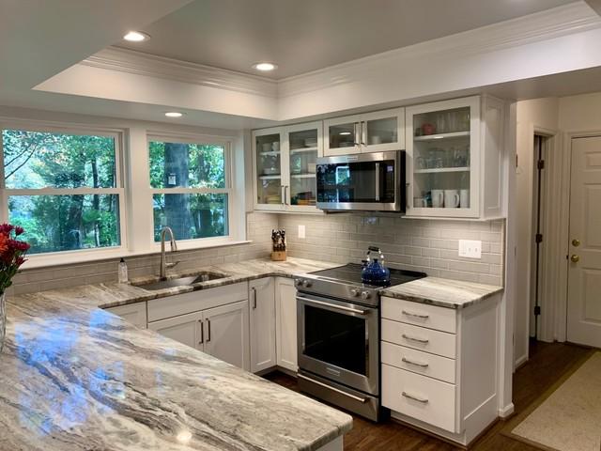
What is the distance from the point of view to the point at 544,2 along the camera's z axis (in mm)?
2143

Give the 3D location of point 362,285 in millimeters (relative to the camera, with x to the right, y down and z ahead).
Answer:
(407, 395, 3045)

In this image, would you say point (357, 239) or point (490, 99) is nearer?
point (490, 99)

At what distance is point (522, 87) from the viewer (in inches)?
103

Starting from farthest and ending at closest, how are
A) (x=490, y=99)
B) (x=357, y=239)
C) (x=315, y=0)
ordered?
(x=357, y=239), (x=490, y=99), (x=315, y=0)

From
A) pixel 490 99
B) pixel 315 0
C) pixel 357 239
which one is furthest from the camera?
pixel 357 239

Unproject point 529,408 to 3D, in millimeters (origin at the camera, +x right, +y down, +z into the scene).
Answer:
(1584, 1265, 3188)

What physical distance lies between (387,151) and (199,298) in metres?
1.64

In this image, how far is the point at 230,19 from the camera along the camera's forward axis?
7.54 ft

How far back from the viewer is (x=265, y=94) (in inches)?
142

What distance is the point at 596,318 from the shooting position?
431 centimetres

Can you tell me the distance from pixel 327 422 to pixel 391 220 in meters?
2.48

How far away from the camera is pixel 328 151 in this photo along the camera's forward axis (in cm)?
357

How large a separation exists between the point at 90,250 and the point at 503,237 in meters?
2.89

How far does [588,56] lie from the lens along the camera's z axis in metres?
2.20

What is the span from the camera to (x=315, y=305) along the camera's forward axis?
3283 millimetres

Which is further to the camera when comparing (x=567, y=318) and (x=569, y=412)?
(x=567, y=318)

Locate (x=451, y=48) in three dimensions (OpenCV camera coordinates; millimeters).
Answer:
(871, -1023, 2658)

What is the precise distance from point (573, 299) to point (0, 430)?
4667 millimetres

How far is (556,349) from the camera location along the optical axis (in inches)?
169

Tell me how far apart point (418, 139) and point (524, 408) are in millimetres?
1997

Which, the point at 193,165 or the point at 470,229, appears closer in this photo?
the point at 470,229

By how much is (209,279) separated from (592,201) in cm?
353
